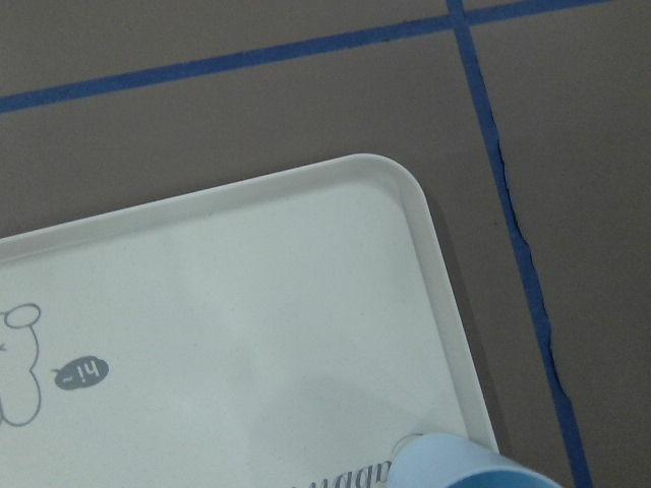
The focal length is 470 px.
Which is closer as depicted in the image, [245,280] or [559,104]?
[245,280]

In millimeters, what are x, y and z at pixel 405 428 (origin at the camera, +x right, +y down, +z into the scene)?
(43, 100, 259)

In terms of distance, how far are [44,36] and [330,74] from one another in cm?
16.9

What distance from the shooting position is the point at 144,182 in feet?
0.882

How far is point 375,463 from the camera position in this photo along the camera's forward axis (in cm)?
25.7

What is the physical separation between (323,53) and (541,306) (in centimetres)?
19.5

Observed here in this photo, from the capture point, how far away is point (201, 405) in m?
0.256

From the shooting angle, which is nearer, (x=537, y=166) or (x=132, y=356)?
(x=132, y=356)

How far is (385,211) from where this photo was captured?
0.891 ft

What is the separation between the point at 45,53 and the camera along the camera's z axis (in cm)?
27.4

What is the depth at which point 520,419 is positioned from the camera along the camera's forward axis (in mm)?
264

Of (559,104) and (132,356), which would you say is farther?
(559,104)

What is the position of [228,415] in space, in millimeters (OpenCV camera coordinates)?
(-53, 91, 256)

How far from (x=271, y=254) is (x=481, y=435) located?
6.03 inches

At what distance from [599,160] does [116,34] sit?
0.296 m

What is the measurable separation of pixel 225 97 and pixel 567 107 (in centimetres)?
20.5

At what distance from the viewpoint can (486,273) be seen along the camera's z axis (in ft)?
0.892

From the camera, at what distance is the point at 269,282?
0.869 feet

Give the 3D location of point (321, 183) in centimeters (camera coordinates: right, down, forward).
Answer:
(-0.2, -3.6, 27.1)

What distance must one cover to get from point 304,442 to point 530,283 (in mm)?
156

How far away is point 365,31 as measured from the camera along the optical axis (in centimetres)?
28.5
